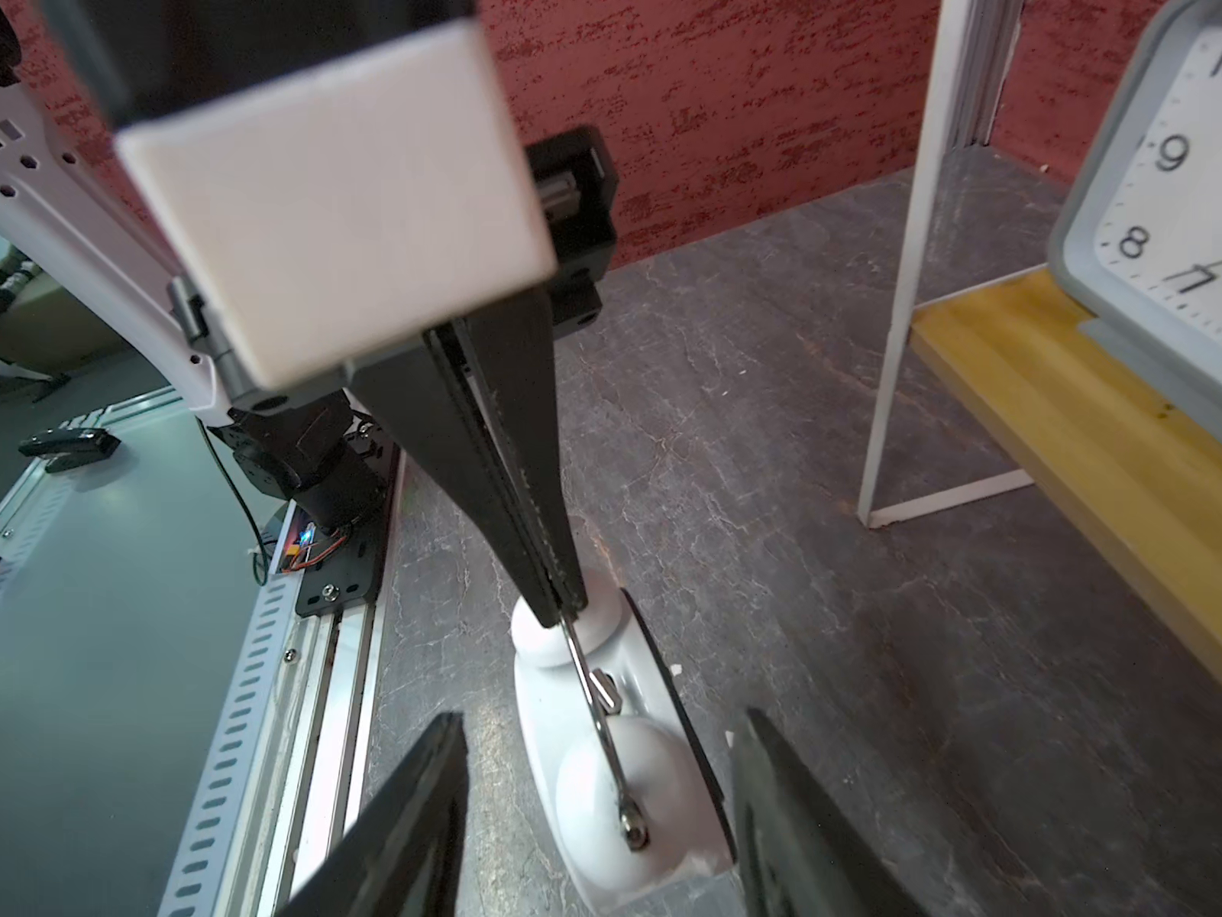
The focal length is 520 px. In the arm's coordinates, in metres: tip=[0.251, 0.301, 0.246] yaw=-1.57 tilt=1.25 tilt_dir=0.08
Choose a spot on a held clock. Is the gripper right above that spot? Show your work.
Held clock: pixel (573, 740)
Where the gripper would land: (632, 797)
Error right in the picture ≈ -0.017 m
Error up in the picture ≈ 0.015 m
Picture right, in the arm's axes = (cos(yaw), sin(yaw)) = (cos(-1.57), sin(-1.57)) = (0.001, -1.000)
Picture up, in the arm's axes = (-sin(yaw), cos(yaw)) = (1.000, 0.001)
Move = error right × picture right + error up × picture up = -0.017 × (0.001, -1.000) + 0.015 × (1.000, 0.001) = (0.015, 0.017) m
Target = tip + move = (0.251, 0.301) + (0.015, 0.017) = (0.266, 0.318) m
Length of the move = √(0.015² + 0.017²) = 0.023 m
Lined up (within 0.02 m)? 0.023 ≥ 0.02, so no
